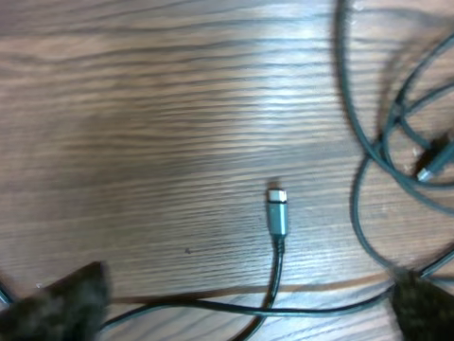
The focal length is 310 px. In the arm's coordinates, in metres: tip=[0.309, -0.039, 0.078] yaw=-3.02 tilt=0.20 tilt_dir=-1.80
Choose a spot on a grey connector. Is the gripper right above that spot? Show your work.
Grey connector: pixel (277, 195)
Where the gripper would land: (240, 189)
Gap right in the image ≈ 0.022 m
Gap up in the image ≈ -0.004 m
Image right, in the arm's axes = (cos(yaw), sin(yaw)) = (cos(-3.02), sin(-3.02)) = (-0.993, -0.121)
Image up, in the arm's axes = (-sin(yaw), cos(yaw)) = (0.121, -0.993)
Move = gap right · image right + gap up · image up = 0.022 · (-0.993, -0.121) + (-0.004) · (0.121, -0.993) = (-0.022, 0.001) m
New position = tip + move = (0.309, -0.039) + (-0.022, 0.001) = (0.287, -0.038) m
Distance to move = √((-0.022)² + 0.001²) = 0.022 m
Lined up (within 0.02 m)? 0.022 ≥ 0.02, so no
